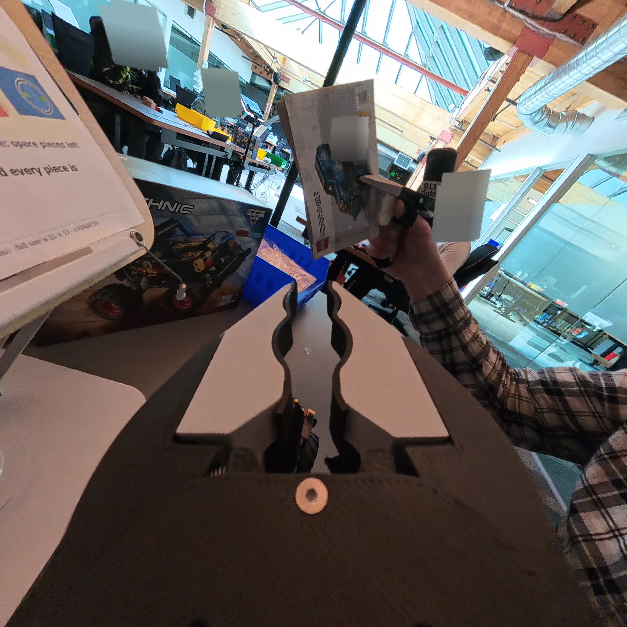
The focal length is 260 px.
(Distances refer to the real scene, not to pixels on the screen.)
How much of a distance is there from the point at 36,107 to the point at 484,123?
171.59 inches

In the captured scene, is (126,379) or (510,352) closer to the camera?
(126,379)

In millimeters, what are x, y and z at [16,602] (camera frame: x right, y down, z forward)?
(-169, 165, 150)

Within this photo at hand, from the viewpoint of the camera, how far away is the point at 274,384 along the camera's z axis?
76 mm

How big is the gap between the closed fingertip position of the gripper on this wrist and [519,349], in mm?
4848

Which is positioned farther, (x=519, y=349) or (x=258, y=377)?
(x=519, y=349)

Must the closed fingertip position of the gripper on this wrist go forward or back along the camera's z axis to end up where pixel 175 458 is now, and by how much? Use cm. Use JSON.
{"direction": "back", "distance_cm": 9.3}

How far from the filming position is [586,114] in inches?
137.49

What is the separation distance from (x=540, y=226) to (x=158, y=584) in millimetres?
4834

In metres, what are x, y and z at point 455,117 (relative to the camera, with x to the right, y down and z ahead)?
(2.690, -3.717, 4.987)

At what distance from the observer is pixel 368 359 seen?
0.085 m

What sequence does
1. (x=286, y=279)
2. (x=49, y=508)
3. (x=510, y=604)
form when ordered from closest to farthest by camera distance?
(x=510, y=604) → (x=49, y=508) → (x=286, y=279)

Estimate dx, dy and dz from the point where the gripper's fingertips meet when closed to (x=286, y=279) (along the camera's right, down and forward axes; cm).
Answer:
(-4.7, -4.3, 30.6)

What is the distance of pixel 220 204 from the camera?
1.067 feet

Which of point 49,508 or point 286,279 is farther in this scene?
point 286,279

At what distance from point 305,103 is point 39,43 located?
0.217 m

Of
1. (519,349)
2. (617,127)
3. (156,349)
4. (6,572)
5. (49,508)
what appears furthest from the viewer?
(519,349)

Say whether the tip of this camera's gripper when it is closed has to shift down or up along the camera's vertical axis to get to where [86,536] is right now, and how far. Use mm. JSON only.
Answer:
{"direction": "down", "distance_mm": 56}

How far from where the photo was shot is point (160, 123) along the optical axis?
1.730 m

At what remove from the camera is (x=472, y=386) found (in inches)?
17.82

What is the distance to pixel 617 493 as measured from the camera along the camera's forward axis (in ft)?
1.019

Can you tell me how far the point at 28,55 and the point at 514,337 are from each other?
4.986 metres

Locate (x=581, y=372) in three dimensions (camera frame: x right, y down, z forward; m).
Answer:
(0.418, 0.092, 0.410)

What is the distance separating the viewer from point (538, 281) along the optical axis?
349.5 centimetres

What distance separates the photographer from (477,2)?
2.841 m

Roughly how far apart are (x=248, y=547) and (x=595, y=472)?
510 mm

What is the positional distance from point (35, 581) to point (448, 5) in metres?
4.787
